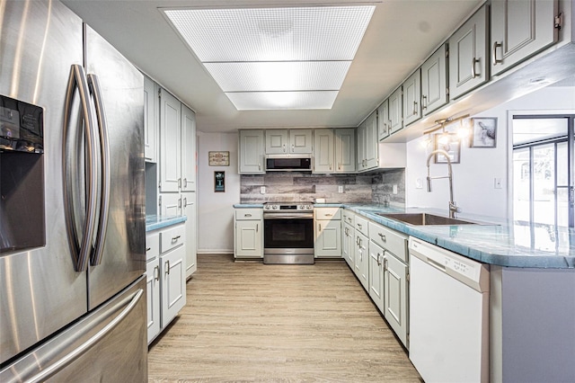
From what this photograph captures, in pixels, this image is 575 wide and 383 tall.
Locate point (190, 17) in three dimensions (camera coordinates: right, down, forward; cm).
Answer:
(-55, -99, 156)

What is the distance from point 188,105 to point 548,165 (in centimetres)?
600

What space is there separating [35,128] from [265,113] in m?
2.98

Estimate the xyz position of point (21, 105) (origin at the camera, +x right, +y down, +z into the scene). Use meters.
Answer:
(-0.68, -0.22, 0.70)

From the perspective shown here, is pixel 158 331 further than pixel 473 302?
Yes

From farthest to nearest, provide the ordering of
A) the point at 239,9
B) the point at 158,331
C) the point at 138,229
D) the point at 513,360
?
the point at 158,331, the point at 239,9, the point at 138,229, the point at 513,360

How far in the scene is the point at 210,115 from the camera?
11.9 ft

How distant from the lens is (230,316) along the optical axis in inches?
94.8

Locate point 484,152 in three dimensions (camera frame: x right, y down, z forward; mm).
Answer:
(2173, -431, 3016)

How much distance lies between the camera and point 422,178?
3154mm

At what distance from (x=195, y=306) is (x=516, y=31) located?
2.95 m

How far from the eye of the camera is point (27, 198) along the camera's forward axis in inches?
29.4

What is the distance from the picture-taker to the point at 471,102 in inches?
65.9

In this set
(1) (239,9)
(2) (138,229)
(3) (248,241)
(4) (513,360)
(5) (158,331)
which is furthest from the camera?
(3) (248,241)

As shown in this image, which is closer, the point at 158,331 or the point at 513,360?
the point at 513,360

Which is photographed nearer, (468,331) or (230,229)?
(468,331)

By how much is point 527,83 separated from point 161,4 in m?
1.94

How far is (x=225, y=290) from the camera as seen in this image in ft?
9.87

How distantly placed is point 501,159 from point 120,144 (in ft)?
11.7

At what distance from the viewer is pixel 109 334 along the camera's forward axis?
101 cm

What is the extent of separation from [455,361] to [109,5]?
2430 millimetres

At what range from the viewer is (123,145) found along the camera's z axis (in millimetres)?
1125

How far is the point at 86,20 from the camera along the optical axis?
5.22ft
